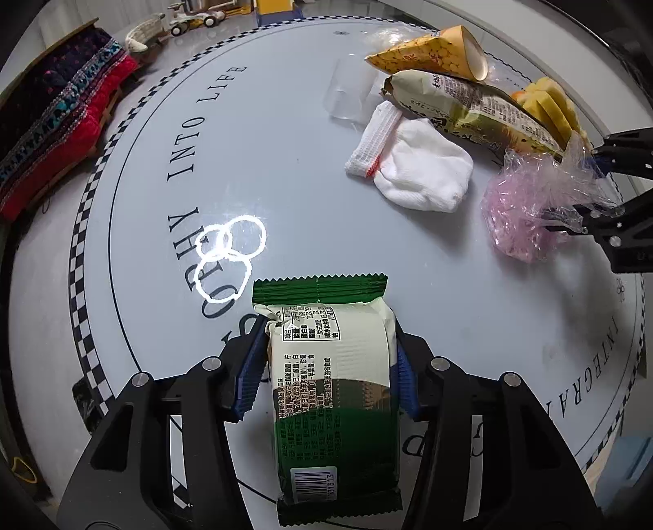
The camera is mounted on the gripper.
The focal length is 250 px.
is the camera less than 0.11 metres away from the point at 370,252
(yes/no)

No.

What's the depth of the green-and-cream wrapper packet near 331,367 in this frame?

0.079 metres.

Work out how much farther the point at 344,201 lies from the camera than the point at 286,352 does.

0.073 metres.

The green-and-cream wrapper packet near 331,367 is how far from the point at 370,252?

0.077 metres.

